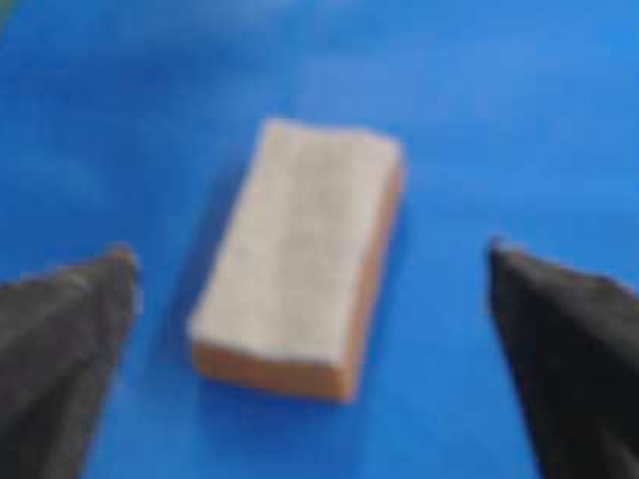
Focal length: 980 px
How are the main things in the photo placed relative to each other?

The block with a greyish top and orange-brown sides is on the blue surface, between the two dark gripper fingers.

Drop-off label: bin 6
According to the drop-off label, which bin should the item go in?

The item should go in bin 6.

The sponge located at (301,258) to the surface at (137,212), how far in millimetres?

About 101 millimeters

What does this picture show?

A blurry close-up shows a rectangular, sponge-like block with a greyish top and orange-brown sides lying on a blue surface, with dark gripper fingers at the left and right edges.

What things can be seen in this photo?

sponge-like block, blue surface, two dark gripper fingers

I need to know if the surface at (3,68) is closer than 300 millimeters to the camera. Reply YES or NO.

NO

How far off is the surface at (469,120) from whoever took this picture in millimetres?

About 422 millimeters

